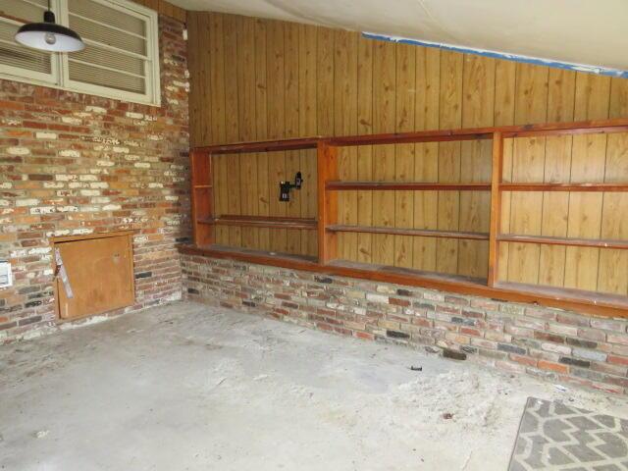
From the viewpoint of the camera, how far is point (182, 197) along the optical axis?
16.7 feet

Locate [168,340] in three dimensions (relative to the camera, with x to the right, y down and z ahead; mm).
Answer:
(-1289, 933, 3775)

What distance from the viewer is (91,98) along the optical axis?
414 cm

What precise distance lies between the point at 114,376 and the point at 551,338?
312cm

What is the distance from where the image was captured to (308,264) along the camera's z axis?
4.02m

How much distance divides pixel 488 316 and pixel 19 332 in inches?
155

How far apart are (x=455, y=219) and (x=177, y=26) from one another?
12.5ft

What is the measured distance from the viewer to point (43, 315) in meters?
3.90

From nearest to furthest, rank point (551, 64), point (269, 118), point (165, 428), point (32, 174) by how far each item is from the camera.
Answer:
point (165, 428)
point (551, 64)
point (32, 174)
point (269, 118)

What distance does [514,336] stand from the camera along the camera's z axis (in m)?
3.09

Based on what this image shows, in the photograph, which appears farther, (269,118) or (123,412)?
(269,118)

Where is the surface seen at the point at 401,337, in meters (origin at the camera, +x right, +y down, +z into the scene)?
(0.74, 0.85, 3.59)

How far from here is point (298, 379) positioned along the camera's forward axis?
302 cm

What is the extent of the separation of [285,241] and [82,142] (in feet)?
7.16

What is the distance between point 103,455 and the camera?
2201 millimetres

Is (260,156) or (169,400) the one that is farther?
(260,156)

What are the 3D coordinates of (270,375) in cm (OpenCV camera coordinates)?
(-32, 101, 309)

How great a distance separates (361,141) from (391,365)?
1.86 m

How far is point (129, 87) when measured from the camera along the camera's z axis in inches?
177

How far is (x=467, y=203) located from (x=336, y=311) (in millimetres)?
1489

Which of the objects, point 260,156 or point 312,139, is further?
point 260,156

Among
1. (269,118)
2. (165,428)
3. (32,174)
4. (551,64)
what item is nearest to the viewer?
(165,428)

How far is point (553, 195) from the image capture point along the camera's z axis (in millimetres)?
3146
